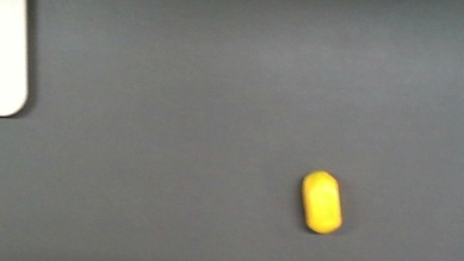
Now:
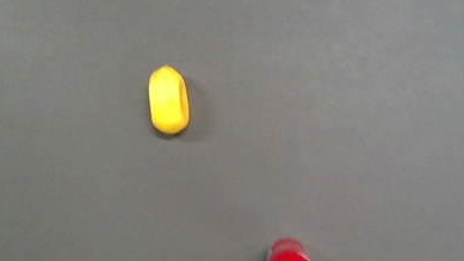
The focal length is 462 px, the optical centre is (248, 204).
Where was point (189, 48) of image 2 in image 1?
[341, 149]
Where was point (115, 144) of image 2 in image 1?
[271, 244]
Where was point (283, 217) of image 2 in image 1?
out of view
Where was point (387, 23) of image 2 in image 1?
out of view
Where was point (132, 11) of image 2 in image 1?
[284, 116]
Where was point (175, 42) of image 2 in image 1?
[328, 144]
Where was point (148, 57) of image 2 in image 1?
[301, 160]
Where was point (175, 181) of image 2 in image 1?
out of view
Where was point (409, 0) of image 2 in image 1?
out of view
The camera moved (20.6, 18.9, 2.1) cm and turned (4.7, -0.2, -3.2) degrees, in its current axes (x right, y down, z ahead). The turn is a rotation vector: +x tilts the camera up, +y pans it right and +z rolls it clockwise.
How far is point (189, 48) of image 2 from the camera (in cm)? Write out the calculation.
Same point in image 1: (341, 149)
Lens distortion: small
With the camera's turn undone = (341, 149) rotated by (-4.7, 0.2, 3.2) degrees = (344, 192)
Shift in x = 344 - 189 = 155 px
Pixels from centre = 344 - 248 = 96 px
Depth = (focal length × move right - pixels from centre × move ahead) / shift = (462 × 20.6 - 96 × 2.1) / 155 = (9517.2 - 201.6) / 155 = 9315.6 / 155 = 60.1 cm
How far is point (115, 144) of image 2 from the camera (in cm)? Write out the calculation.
Same point in image 1: (271, 244)
Lens distortion: small
With the camera's turn undone = (271, 244) rotated by (-4.7, 0.2, 3.2) degrees = (270, 284)
Shift in x = 270 - 115 = 155 px
Pixels from centre = 270 - 248 = 22 px
Depth = (focal length × move right - pixels from centre × move ahead) / shift = (462 × 20.6 - 22 × 2.1) / 155 = (9517.2 - 46.2) / 155 = 9471 / 155 = 61.1 cm
